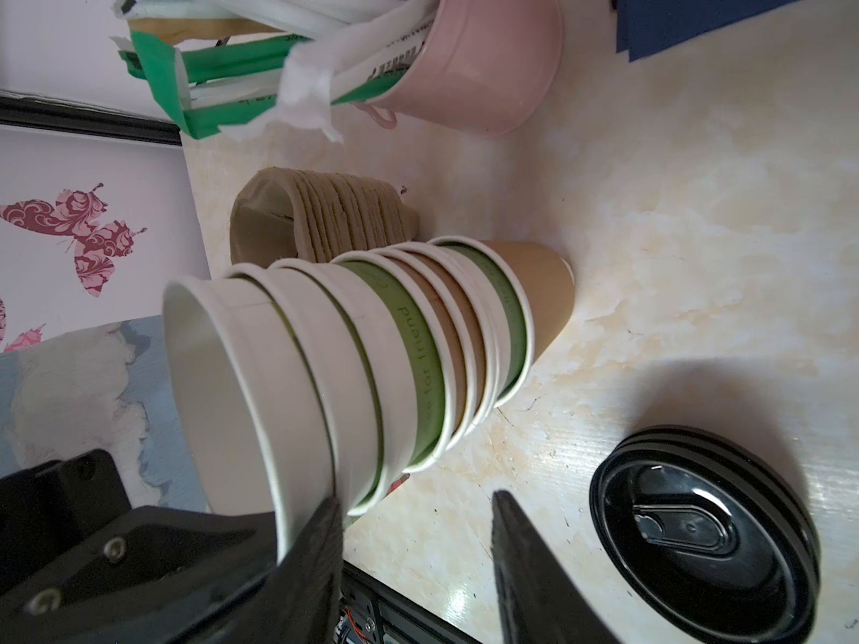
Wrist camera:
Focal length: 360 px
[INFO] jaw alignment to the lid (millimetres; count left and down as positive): (-146, 87)
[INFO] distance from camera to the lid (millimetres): 185
